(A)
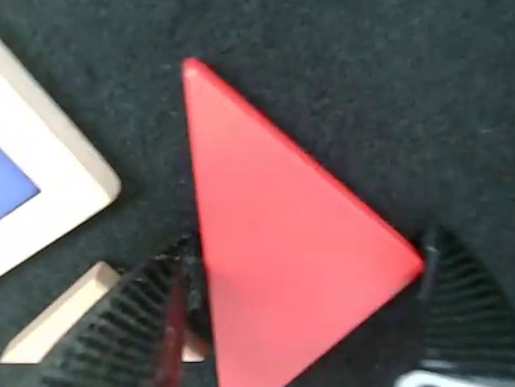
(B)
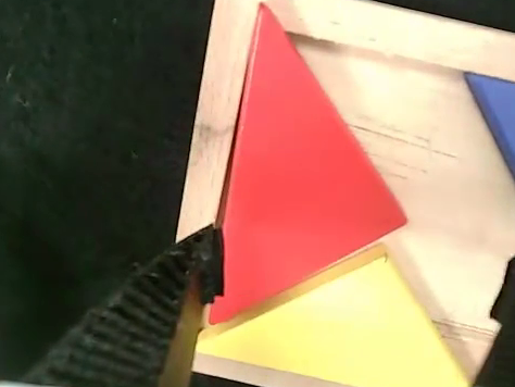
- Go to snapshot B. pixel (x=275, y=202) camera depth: 14.0 cm.
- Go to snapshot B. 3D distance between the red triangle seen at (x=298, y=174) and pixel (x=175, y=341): 6.0 cm.
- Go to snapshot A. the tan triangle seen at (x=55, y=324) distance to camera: 11.7 cm.
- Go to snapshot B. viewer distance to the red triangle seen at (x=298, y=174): 13.6 cm.
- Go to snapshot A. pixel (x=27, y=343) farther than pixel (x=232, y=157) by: 2.4 cm.
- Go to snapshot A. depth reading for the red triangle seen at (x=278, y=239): 10.5 cm.
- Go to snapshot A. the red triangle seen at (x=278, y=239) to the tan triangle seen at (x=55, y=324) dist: 5.7 cm.
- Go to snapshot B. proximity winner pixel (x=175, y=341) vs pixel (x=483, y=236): Pixel (x=175, y=341).
